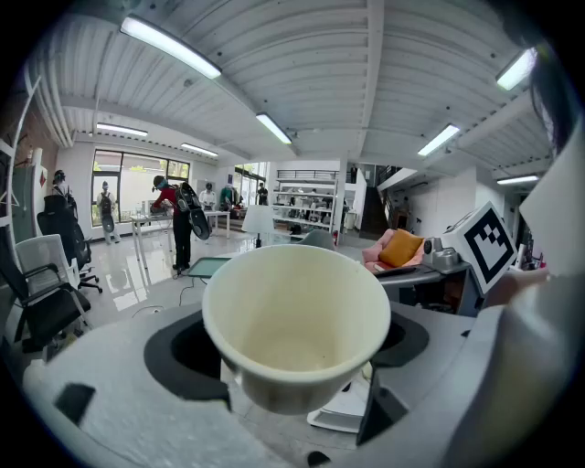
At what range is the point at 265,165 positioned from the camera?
5110mm

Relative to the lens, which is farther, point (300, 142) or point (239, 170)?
point (239, 170)

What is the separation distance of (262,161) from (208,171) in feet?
6.941

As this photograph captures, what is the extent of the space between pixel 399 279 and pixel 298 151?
182.24 inches

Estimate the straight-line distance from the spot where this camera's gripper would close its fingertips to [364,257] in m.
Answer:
1.676

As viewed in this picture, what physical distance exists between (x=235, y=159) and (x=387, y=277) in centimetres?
581.4

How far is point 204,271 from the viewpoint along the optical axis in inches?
25.08

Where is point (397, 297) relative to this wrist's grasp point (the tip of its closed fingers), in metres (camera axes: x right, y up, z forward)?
(0.094, -0.009, 0.000)

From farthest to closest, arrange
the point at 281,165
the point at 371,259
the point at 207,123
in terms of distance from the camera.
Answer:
the point at 281,165
the point at 207,123
the point at 371,259

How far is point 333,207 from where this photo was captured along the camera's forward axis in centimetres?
378.1

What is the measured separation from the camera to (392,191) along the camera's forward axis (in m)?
4.973

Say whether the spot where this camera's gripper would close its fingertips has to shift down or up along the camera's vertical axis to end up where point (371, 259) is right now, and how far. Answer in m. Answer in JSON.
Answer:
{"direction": "down", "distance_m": 0.259}

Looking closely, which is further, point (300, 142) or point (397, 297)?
point (300, 142)

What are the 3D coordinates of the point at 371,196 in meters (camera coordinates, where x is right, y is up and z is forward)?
(3.309, 1.558, 5.279)

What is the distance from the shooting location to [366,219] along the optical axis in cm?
536.9

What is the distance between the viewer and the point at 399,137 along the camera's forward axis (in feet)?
7.150

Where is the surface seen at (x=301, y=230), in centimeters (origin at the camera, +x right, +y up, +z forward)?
(23.6, 8.8, 405.6)

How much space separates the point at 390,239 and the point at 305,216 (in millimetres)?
2668

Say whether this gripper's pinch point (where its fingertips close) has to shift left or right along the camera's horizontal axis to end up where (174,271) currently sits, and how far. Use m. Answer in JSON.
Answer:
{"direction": "left", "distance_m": 1.779}

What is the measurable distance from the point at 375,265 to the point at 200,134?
4.565 meters

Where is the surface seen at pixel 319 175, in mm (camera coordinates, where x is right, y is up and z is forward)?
(895, 2007, 4454)

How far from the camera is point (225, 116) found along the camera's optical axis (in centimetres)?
217.4

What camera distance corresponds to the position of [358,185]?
5.186 meters

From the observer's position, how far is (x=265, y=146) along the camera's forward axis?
3.723 metres

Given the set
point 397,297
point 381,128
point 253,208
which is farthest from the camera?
point 381,128

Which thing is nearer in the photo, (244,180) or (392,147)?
(392,147)

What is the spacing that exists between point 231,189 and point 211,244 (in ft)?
9.704
